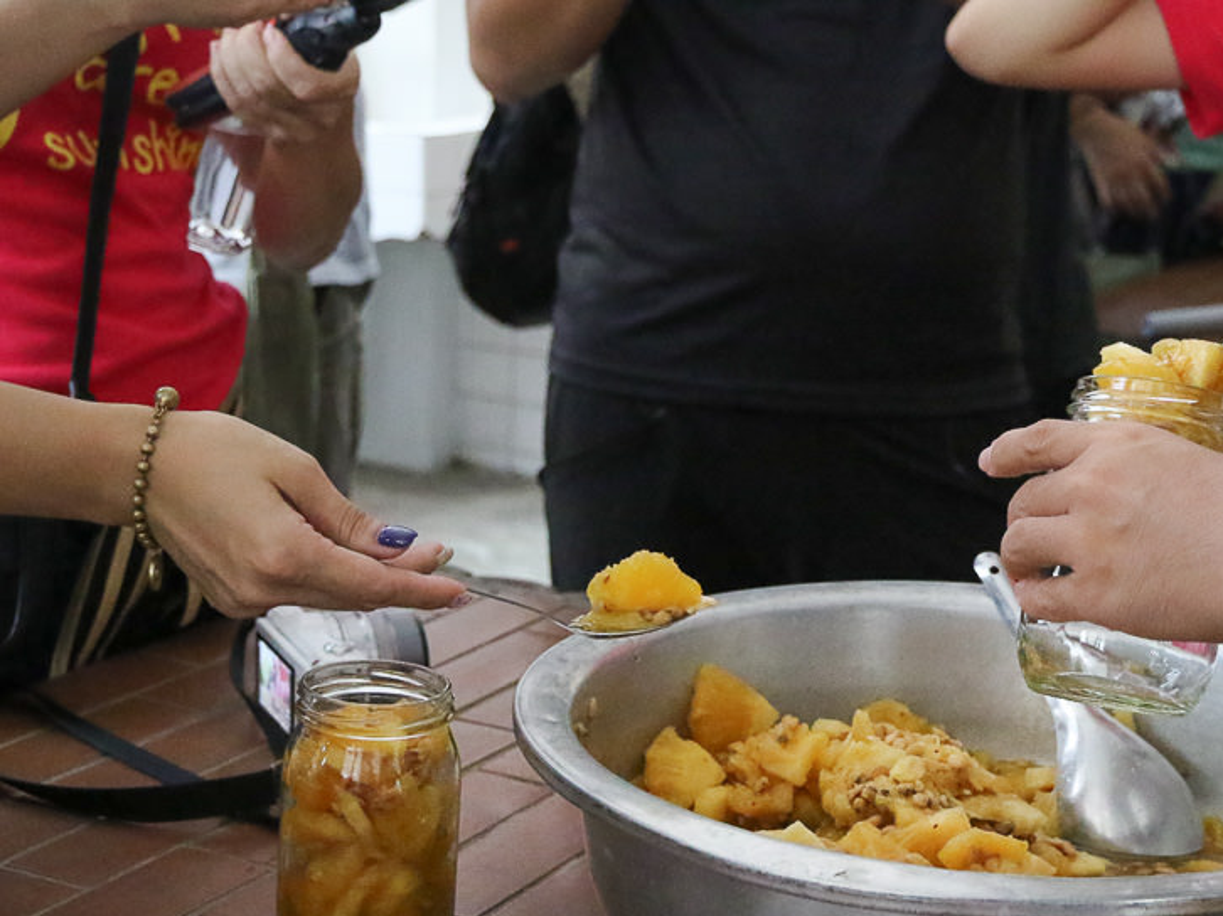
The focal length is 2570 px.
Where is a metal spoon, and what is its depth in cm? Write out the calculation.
Location: (1107, 768)
Edge pixels: (976, 559), (1164, 856)
Apparent span = sqrt((1164 - 976)^2 + (856 - 559)^2) = 352 px
Real span ≈ 15.0 cm
Depth = focal length * real span / apparent span = 2570 * 15.0 / 352 = 109.5 cm
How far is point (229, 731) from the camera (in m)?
1.221
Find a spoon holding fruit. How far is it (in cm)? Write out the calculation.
Location: (627, 598)
Edge pixels: (469, 590), (711, 598)
Apparent span = sqrt((711 - 469)^2 + (598 - 590)^2) = 242 px
Real span ≈ 10.5 cm
Depth = focal length * real span / apparent span = 2570 * 10.5 / 242 = 111.5 cm
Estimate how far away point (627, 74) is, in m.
1.571
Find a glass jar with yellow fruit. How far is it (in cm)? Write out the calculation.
Location: (1193, 416)
Edge pixels: (1105, 706), (1180, 339)
Apparent span = sqrt((1180 - 1105)^2 + (706 - 339)^2) = 375 px
Real span ≈ 15.0 cm
Depth = focal length * real span / apparent span = 2570 * 15.0 / 375 = 102.8 cm
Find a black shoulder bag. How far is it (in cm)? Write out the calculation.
Location: (518, 207)
Edge pixels: (496, 319), (539, 93)
Apparent span = sqrt((539 - 496)^2 + (319 - 93)^2) = 230 px
Real span ≈ 16.0 cm
Depth = focal length * real span / apparent span = 2570 * 16.0 / 230 = 178.8 cm
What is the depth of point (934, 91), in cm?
154.4
